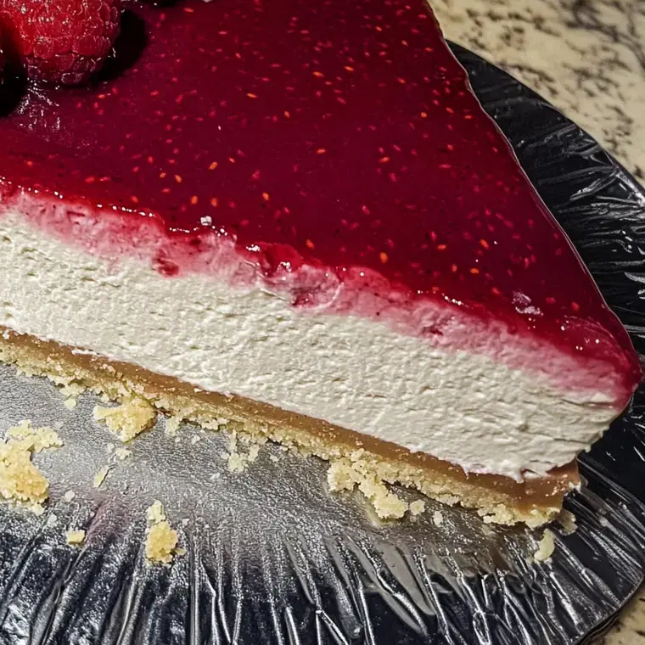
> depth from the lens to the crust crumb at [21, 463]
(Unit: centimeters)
21.0 centimeters
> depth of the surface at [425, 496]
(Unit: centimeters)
22.2 centimeters
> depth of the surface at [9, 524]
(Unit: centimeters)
20.6 centimeters
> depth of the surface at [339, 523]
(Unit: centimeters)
21.4 centimeters
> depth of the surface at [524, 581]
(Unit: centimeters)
20.7 centimeters
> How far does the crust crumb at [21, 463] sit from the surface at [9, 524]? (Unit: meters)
0.010 meters
